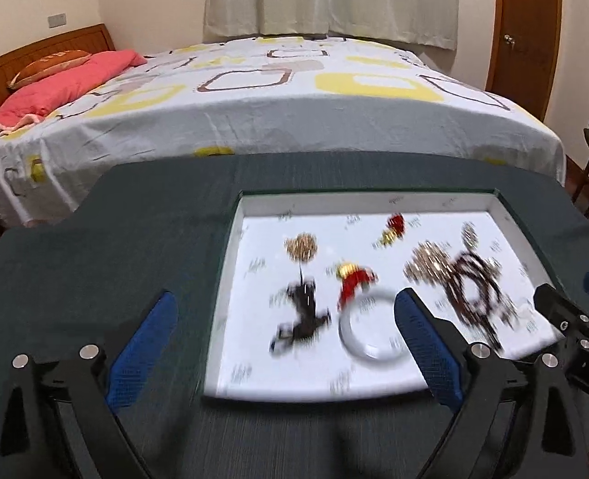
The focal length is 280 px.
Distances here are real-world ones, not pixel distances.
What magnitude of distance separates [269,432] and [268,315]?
3.84 inches

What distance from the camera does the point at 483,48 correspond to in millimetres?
1336

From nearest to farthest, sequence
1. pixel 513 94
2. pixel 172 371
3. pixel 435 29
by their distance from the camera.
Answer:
pixel 172 371
pixel 435 29
pixel 513 94

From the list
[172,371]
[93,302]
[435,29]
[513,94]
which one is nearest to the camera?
[172,371]

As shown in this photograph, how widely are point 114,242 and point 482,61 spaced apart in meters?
2.356

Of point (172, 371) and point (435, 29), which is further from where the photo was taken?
point (435, 29)

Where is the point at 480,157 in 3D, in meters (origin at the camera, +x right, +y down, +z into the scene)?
(0.377, -0.157, 0.458)

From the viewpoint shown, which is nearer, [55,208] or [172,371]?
[172,371]

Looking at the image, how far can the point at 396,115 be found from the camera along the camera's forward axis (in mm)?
437

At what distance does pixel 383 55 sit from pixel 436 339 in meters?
1.216

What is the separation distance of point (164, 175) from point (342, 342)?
1.241 feet

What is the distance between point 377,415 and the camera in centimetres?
16.6

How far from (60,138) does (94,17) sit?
173.2 cm

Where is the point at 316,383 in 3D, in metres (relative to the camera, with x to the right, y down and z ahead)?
(0.017, 0.105, 0.185)

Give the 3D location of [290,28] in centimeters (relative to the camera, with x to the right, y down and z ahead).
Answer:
(-1.6, -126.3, 134.8)

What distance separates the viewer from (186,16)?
1320mm

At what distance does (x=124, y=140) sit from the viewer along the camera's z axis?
47.9 cm

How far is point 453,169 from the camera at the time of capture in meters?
0.417

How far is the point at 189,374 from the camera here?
18.9 cm

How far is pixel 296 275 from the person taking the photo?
25.6 cm

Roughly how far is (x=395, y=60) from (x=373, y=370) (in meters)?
1.046

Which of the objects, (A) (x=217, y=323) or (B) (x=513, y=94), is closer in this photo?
(A) (x=217, y=323)

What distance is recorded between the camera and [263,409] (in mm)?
172
